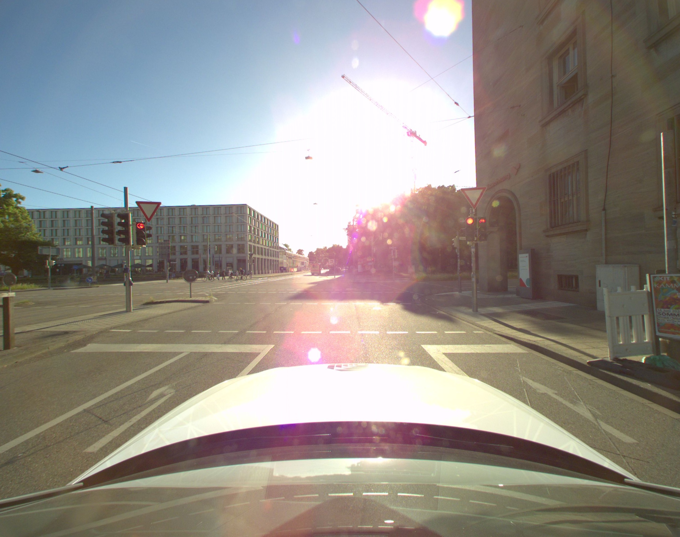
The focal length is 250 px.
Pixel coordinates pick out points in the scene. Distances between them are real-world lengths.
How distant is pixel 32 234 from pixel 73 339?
51.1 metres

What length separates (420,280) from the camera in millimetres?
24073

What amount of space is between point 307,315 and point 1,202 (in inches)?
2461

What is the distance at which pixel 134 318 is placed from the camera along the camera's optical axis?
26.1 feet

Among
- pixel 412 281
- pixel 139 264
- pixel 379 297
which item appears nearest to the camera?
pixel 379 297

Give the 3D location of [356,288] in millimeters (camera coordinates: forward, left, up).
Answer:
(19452, -865, -1622)

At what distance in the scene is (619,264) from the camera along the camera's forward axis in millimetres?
6661

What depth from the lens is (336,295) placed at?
577 inches

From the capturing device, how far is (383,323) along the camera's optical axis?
7.12 meters

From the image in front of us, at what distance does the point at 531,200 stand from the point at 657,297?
26.0 feet

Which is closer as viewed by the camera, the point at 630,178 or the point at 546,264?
the point at 630,178

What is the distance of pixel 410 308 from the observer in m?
9.97

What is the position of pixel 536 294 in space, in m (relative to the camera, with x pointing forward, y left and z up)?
(9.87, -7.45, -1.04)

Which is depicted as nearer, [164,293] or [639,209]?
[639,209]

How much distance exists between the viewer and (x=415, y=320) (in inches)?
302

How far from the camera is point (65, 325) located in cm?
704

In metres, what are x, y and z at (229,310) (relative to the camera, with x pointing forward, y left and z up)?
(9.69, 4.41, -1.61)

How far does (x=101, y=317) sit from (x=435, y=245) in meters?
41.9

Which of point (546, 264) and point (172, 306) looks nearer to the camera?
point (546, 264)

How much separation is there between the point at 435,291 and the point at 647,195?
10.5 m

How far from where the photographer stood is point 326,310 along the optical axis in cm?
953

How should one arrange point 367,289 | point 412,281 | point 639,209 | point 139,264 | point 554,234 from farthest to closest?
point 139,264 > point 412,281 > point 367,289 > point 554,234 > point 639,209

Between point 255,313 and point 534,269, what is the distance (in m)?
10.5
